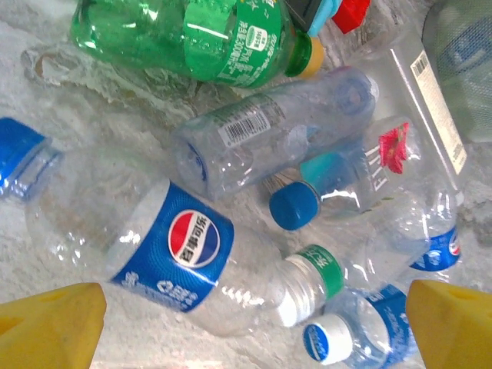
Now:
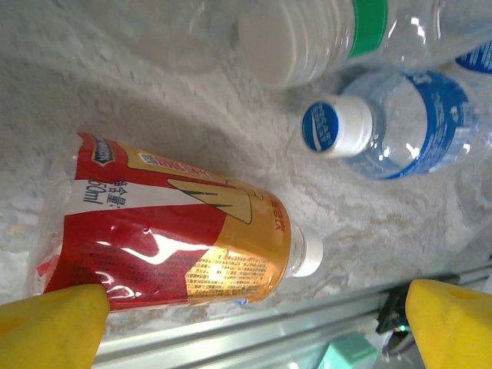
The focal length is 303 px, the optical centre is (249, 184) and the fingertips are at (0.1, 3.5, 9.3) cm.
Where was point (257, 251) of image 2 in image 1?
out of view
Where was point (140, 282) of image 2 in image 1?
out of view
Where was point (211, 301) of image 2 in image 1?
out of view
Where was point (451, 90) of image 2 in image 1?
[397, 299]
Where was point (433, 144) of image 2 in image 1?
[396, 343]
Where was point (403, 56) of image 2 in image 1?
[357, 287]
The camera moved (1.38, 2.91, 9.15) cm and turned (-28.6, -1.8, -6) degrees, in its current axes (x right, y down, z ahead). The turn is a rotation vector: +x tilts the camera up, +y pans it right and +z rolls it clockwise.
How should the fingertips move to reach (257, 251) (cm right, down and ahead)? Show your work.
In image 1: out of view, so can't triangulate
Depth ~ 11.8 cm
Right of the camera = (x - centre x) * depth / focal length = (257 - 249) * 11.8 / 303 = 0.3 cm
Down from the camera = (y - centre y) * depth / focal length = (251 - 184) * 11.8 / 303 = 2.6 cm
Offset = (right, down, depth) - fingertips = (0.3, 2.6, 11.8) - (0.1, 3.5, 9.3) = (0.2, -0.9, 2.5) cm
Between the fingers? no
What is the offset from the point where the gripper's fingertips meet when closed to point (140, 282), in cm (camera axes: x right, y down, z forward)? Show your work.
In image 1: out of view, so can't triangulate
Depth ~ 9.5 cm
Right of the camera = (x - centre x) * depth / focal length = (140 - 249) * 9.5 / 303 = -3.4 cm
Down from the camera = (y - centre y) * depth / focal length = (282 - 184) * 9.5 / 303 = 3.1 cm
Offset = (right, down, depth) - fingertips = (-3.4, 3.1, 9.5) - (0.1, 3.5, 9.3) = (-3.5, -0.4, 0.2) cm
Between the fingers? maybe
